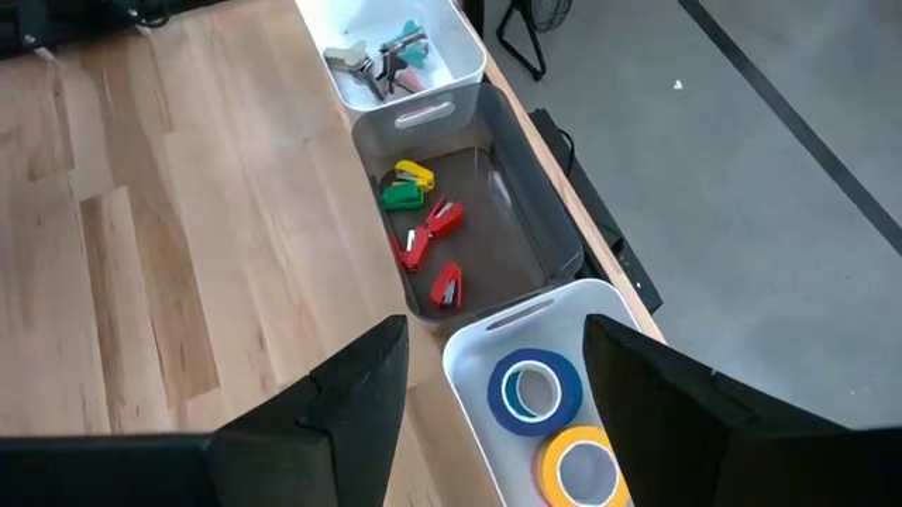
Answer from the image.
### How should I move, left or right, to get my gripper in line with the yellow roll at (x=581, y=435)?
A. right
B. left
A.

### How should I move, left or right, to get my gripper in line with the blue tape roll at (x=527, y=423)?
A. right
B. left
A.

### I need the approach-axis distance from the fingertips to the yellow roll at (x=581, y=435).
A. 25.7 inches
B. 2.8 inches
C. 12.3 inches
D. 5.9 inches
D.

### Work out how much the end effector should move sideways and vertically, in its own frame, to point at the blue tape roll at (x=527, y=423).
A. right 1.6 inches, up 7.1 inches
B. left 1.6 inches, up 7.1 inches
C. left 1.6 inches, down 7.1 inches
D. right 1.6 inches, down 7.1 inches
D.

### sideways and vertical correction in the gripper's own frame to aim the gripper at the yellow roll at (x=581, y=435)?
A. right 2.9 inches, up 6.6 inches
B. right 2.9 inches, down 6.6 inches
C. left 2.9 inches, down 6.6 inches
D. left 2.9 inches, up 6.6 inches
B.

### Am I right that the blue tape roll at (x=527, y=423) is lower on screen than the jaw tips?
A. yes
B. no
A.

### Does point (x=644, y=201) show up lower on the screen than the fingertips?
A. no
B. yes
A.

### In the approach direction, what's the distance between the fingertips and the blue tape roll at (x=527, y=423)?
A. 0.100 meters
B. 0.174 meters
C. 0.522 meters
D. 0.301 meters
B.

